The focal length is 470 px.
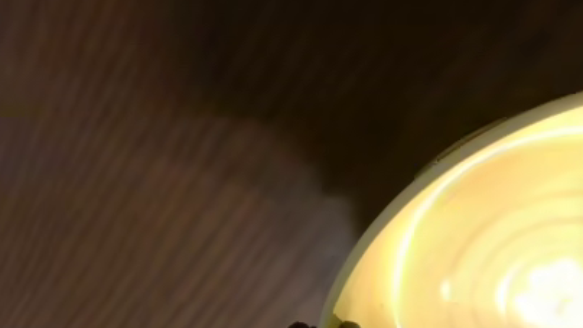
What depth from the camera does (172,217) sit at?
0.138m

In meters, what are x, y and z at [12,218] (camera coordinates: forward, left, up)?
(0.154, 0.090, -0.018)

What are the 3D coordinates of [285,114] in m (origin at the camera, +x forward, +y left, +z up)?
(0.120, 0.001, 0.012)

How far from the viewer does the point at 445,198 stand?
0.109 meters

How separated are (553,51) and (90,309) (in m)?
0.156

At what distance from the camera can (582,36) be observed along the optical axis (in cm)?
9.7

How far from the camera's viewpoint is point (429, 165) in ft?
0.374

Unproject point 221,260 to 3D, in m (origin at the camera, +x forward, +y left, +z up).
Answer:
(0.139, 0.021, -0.029)

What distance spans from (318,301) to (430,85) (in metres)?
0.068

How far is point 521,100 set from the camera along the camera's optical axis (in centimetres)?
10.4

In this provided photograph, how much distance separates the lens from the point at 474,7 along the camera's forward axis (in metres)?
0.101

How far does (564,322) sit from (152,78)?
4.86 inches

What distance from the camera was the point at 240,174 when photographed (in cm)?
12.8

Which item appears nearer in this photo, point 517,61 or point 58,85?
point 517,61

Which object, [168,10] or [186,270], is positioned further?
[186,270]

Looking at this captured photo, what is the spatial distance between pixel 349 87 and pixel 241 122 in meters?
0.030

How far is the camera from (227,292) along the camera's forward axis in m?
0.142

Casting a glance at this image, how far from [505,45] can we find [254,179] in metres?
0.070

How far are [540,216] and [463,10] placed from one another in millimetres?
50

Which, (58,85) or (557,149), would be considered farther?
(58,85)

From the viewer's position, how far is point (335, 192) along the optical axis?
0.403 feet
